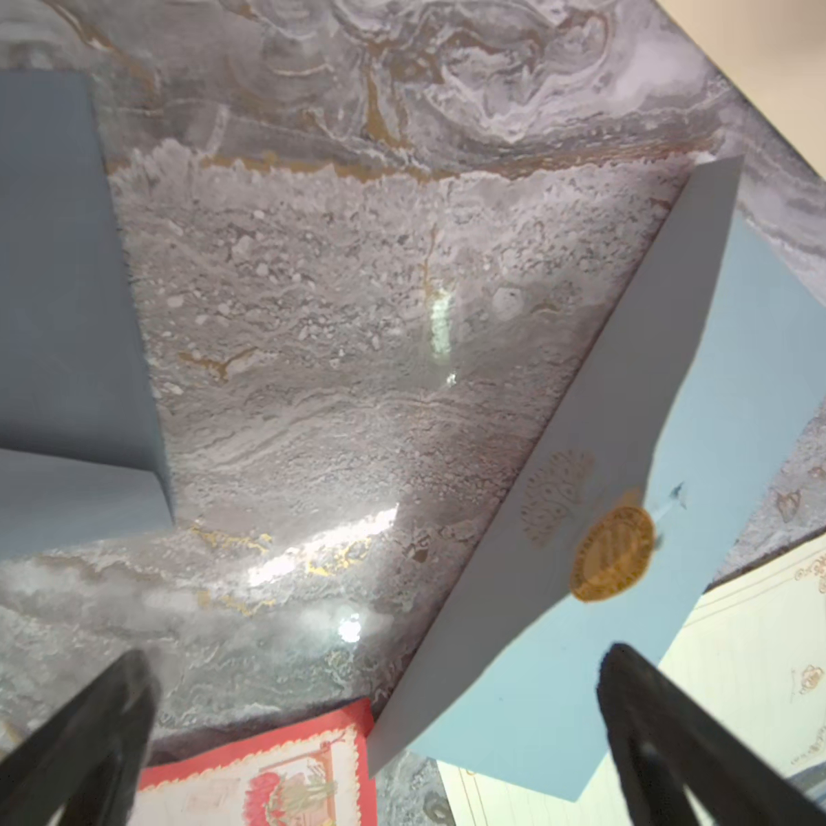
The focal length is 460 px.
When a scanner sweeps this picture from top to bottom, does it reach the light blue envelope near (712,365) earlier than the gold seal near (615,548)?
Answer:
Yes
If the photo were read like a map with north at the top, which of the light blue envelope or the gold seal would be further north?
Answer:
The light blue envelope
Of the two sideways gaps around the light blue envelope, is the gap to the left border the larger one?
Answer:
Yes
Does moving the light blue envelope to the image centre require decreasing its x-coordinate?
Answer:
Yes
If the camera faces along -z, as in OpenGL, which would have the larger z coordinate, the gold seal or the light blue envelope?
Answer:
The gold seal
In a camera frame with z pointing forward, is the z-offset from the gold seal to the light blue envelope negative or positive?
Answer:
Positive
